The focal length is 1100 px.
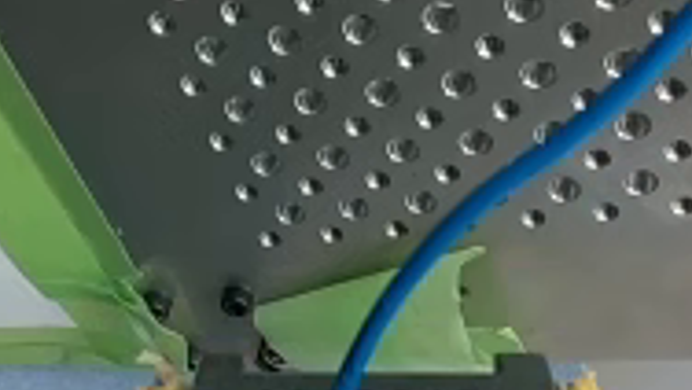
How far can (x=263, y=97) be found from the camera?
29.8cm

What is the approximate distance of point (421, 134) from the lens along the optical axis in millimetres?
298

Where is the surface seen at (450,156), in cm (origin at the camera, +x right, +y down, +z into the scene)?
(2.8, -1.0, 30.2)

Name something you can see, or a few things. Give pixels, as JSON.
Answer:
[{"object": "blue cable", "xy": [609, 104]}]

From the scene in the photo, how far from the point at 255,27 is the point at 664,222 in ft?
0.404

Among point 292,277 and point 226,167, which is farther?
point 292,277

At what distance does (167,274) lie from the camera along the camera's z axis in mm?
362

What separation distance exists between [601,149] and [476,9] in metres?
0.054

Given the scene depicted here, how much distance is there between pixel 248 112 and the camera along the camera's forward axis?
304 millimetres

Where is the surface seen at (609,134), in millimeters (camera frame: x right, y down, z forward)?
(68, -16, 287)

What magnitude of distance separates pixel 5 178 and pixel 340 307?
11.1cm

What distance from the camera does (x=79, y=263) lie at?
367mm

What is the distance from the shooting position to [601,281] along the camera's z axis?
32.7cm

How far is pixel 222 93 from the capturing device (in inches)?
11.80

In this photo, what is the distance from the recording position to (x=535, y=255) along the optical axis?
324 millimetres

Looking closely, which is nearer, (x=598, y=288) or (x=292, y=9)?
(x=292, y=9)

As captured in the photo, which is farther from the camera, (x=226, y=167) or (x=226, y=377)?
(x=226, y=167)

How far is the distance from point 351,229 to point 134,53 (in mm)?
82
